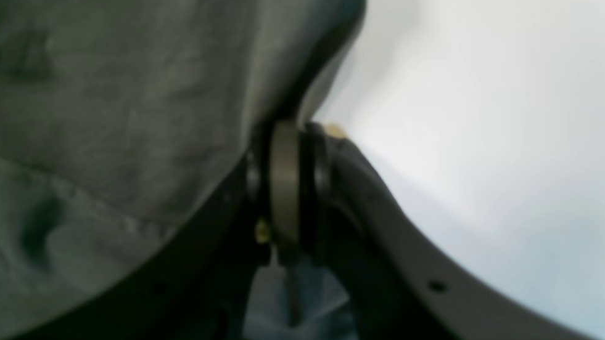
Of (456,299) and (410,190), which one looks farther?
(410,190)

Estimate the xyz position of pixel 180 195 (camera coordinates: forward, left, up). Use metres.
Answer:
(0.134, 0.049, -0.010)

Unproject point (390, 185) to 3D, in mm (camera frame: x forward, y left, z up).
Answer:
(136, -35, -6)

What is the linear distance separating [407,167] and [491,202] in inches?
1.77

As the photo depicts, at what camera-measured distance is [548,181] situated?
5.87 inches

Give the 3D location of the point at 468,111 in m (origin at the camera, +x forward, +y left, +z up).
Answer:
(0.131, -0.063, 0.023)

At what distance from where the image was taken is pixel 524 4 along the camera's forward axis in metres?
0.120

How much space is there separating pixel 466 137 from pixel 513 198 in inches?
1.58

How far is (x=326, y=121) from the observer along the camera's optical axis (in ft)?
0.396

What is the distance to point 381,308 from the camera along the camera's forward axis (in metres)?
0.071

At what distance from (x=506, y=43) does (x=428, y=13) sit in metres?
0.033

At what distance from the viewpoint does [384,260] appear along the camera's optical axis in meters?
0.067

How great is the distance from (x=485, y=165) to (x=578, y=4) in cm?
6.6

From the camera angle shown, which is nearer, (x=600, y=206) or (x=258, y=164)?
(x=258, y=164)

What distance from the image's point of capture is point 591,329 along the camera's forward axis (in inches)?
7.49

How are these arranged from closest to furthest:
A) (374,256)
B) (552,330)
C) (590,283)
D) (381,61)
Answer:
(552,330), (374,256), (381,61), (590,283)

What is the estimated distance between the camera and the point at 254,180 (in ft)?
0.292

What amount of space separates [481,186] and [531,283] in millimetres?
66

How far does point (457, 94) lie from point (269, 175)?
82 millimetres

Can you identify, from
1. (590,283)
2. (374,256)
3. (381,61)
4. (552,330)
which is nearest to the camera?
(552,330)

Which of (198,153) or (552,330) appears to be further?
(198,153)

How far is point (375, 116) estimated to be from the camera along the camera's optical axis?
0.409 feet

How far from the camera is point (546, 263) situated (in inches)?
6.54
